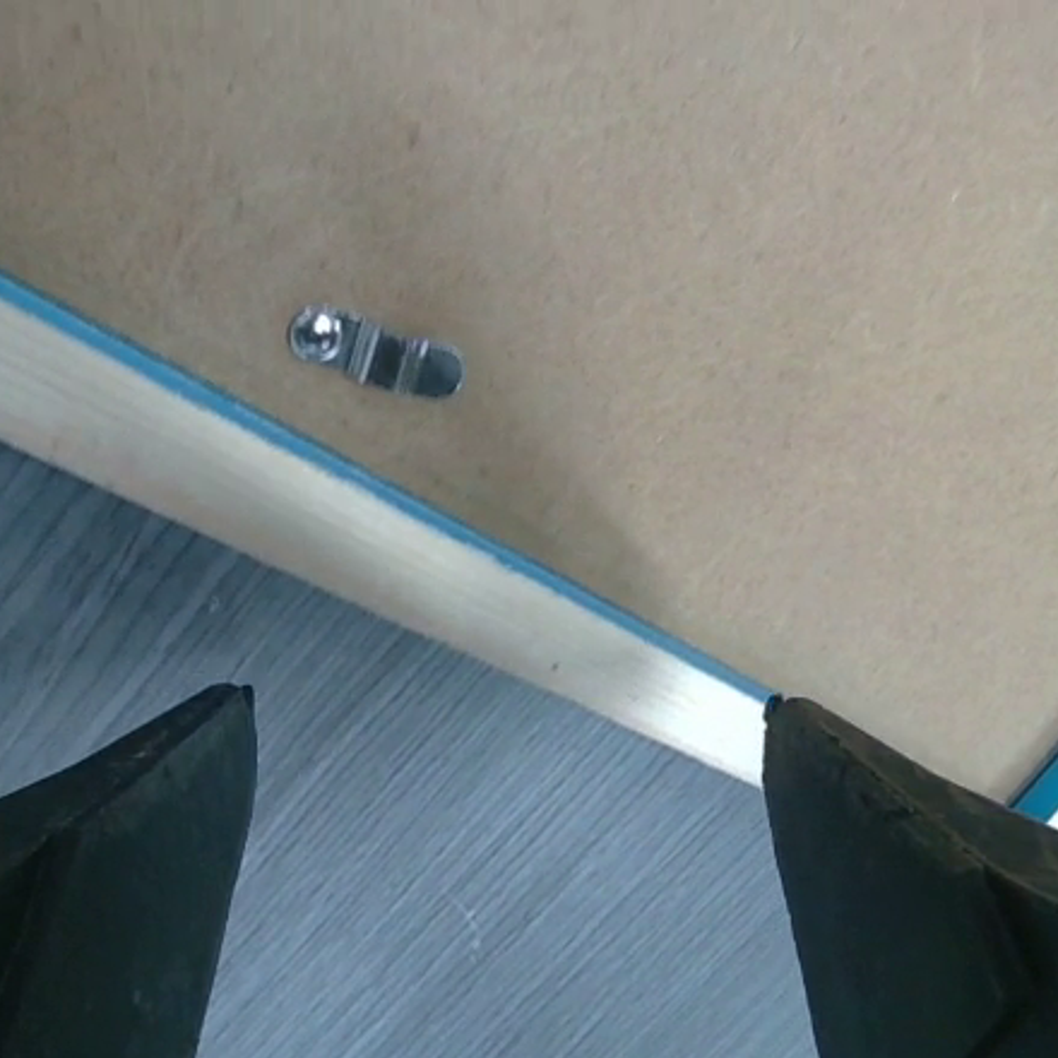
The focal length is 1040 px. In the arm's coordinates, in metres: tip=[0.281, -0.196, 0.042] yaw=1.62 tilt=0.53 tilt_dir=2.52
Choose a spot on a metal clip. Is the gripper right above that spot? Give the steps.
Metal clip: at (414, 366)
Spot straight below the gripper: (475, 660)
Offset right in the image ≈ -0.007 m
Offset up in the image ≈ 0.046 m
Image right, in the arm's axes = (cos(yaw), sin(yaw)) = (cos(1.62), sin(1.62)) = (-0.049, 0.999)
Image up, in the arm's axes = (-sin(yaw), cos(yaw)) = (-0.999, -0.049)
Move = offset right · image right + offset up · image up = -0.007 · (-0.049, 0.999) + 0.046 · (-0.999, -0.049) = (-0.046, -0.009) m
Goal = tip + move = (0.281, -0.196) + (-0.046, -0.009) = (0.235, -0.205) m
Distance to move = √((-0.046)² + (-0.009)²) = 0.047 m
Lined up (within 0.02 m)? 0.047 ≥ 0.02, so no
